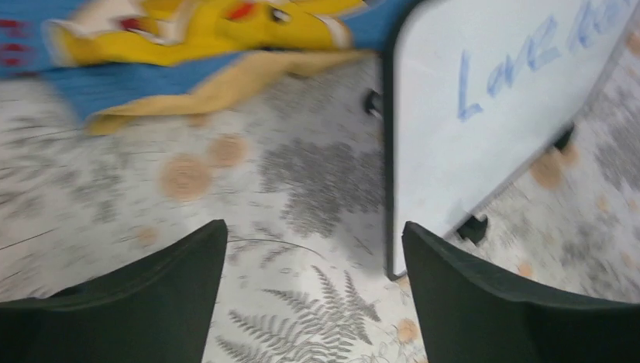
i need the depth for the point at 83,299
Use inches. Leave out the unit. 2.5
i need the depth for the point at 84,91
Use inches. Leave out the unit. 9.6
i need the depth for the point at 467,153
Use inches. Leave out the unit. 8.1
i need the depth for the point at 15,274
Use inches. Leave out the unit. 8.7
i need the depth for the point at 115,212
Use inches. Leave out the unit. 9.7
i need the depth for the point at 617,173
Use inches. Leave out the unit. 15.1
